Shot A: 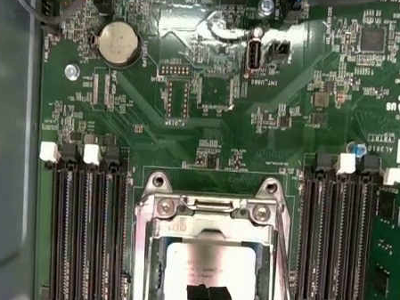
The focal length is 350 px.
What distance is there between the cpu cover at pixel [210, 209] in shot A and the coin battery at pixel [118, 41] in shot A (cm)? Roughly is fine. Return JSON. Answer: {"estimate_cm": 9}
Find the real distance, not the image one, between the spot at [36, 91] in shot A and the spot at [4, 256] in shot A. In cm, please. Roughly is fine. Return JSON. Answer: {"estimate_cm": 8}
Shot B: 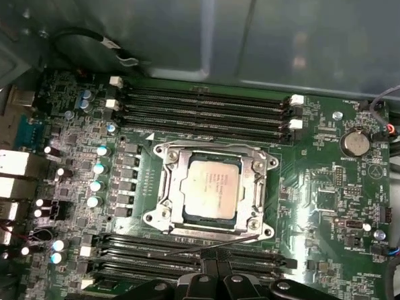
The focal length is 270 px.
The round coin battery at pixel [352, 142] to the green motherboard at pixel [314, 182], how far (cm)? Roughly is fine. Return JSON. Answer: {"estimate_cm": 5}
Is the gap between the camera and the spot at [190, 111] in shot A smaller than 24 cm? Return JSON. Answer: {"estimate": true}
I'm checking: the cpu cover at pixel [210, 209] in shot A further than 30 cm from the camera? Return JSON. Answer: {"estimate": false}
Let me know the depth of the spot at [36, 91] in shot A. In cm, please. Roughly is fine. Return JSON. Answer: {"estimate_cm": 17}
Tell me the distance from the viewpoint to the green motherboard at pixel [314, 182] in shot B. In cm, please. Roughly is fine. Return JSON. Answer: {"estimate_cm": 21}
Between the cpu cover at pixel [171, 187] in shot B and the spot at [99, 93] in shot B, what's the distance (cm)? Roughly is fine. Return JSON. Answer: {"estimate_cm": 11}
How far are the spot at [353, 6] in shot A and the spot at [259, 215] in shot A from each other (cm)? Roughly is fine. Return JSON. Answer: {"estimate_cm": 11}
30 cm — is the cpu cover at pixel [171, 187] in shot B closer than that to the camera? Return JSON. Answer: {"estimate": true}
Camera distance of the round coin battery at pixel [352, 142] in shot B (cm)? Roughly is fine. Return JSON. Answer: {"estimate_cm": 21}
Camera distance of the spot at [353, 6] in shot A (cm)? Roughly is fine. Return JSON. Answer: {"estimate_cm": 17}
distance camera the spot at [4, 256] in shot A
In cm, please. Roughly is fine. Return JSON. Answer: {"estimate_cm": 15}
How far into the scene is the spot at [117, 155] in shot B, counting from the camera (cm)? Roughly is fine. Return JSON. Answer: {"estimate_cm": 22}
